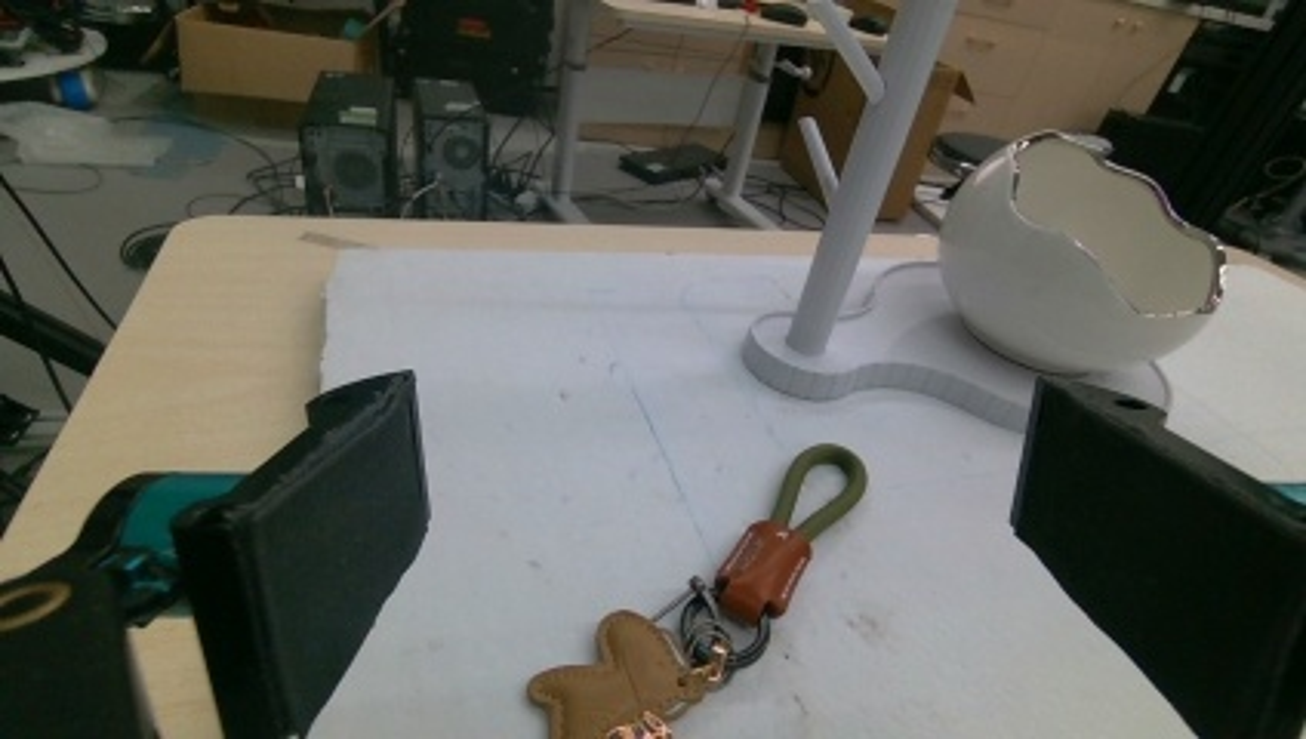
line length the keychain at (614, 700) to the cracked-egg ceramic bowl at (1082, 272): 0.273 metres.
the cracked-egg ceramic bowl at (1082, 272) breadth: 0.125 metres.
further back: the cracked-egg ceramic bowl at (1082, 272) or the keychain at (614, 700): The cracked-egg ceramic bowl.
